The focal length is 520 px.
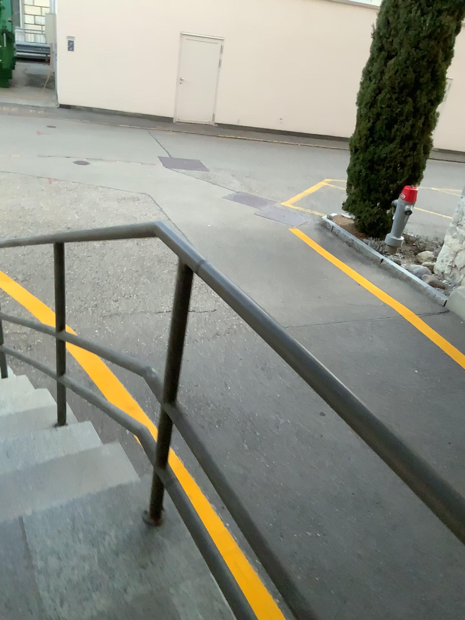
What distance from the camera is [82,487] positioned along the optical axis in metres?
1.84

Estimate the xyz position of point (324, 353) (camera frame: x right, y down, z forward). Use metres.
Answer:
(0.77, 0.42, 4.28)

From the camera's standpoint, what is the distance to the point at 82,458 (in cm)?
203

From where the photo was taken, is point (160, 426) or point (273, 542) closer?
point (160, 426)

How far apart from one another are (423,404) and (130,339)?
7.51ft

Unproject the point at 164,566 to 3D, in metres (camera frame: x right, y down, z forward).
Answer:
(-0.19, 0.76, 1.49)

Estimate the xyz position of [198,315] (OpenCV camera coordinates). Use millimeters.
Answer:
(-292, 102, 4555)

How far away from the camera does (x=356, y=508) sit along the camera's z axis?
2.92 m

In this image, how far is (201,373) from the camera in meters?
3.85

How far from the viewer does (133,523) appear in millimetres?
1604

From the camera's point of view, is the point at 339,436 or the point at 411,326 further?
the point at 411,326

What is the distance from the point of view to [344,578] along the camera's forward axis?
2.54 meters

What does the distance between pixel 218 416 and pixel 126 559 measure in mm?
1953

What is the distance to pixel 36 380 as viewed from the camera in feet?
11.2

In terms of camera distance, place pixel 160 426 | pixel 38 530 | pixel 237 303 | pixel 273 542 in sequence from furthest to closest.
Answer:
pixel 273 542 > pixel 38 530 > pixel 160 426 > pixel 237 303

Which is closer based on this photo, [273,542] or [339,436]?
[273,542]

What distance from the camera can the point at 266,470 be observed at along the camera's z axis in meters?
3.09

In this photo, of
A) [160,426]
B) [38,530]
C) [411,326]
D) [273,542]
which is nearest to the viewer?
[160,426]

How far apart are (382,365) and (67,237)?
3.16 metres

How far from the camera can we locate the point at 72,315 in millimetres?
4406

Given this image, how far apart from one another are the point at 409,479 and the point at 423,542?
2.49 meters

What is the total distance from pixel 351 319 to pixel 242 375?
1.48 m

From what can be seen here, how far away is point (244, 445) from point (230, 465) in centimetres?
23
